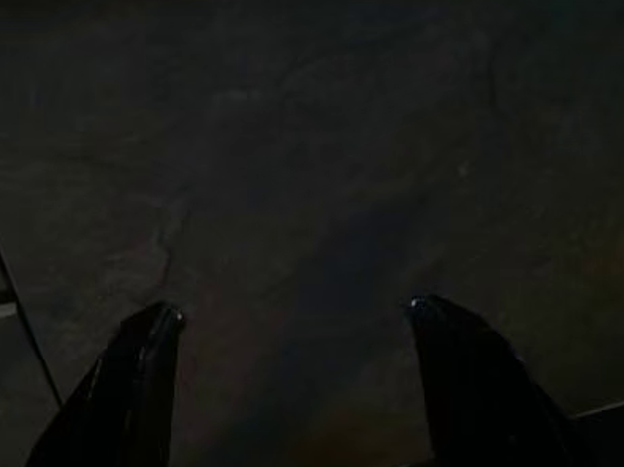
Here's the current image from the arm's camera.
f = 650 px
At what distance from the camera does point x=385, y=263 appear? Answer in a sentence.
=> The depth at point x=385, y=263 is 35.7 cm.
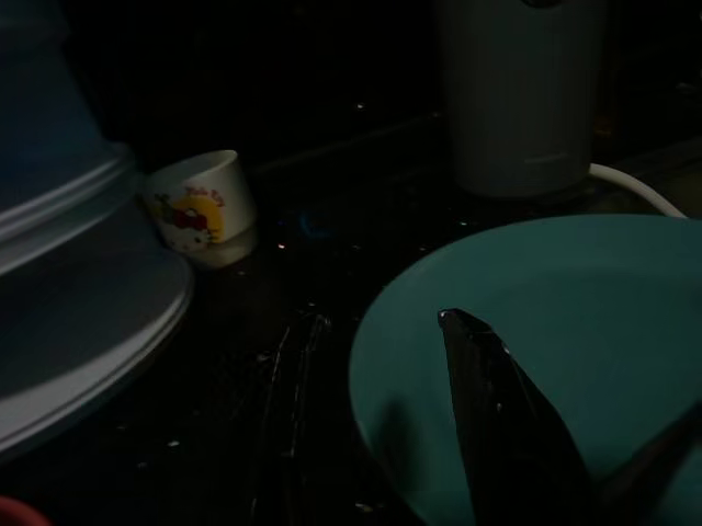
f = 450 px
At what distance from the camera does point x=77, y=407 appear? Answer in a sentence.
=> The depth at point x=77, y=407 is 24.9 cm.
